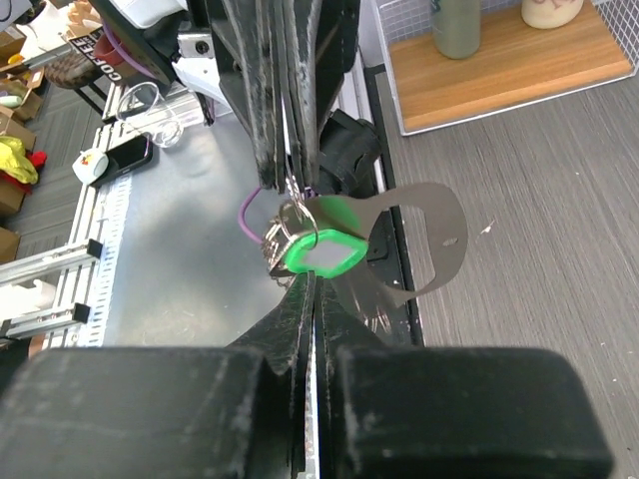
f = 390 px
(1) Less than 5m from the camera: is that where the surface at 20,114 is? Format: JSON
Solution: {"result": true}
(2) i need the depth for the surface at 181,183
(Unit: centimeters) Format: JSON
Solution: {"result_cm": 68.8}
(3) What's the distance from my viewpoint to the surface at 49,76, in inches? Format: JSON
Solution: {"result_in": 53.1}
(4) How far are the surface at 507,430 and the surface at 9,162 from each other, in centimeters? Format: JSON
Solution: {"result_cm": 275.0}
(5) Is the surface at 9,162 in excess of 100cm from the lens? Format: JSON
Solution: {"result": true}
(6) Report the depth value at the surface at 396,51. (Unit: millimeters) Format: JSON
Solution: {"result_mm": 637}
